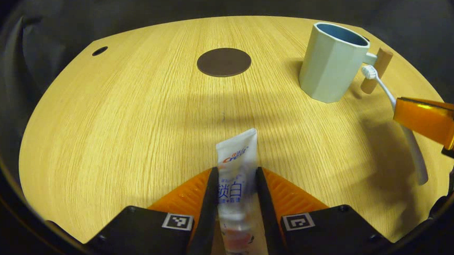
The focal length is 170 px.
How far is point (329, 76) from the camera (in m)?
0.18
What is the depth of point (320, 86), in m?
0.20
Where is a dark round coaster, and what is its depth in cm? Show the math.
Pixel: (223, 62)
Edge pixels: (197, 62), (250, 62)
Size in the image = 250 - 197 = 53 px
Actual size ≈ 9.0 cm
Distance = focal length * actual size / size in the image = 170 * 9.0 / 53 = 28.9 cm
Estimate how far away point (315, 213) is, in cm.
6.2
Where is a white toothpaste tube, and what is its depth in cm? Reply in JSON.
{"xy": [235, 170], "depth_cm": 12.9}
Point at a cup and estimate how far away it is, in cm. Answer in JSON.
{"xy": [337, 47], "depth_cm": 14.7}
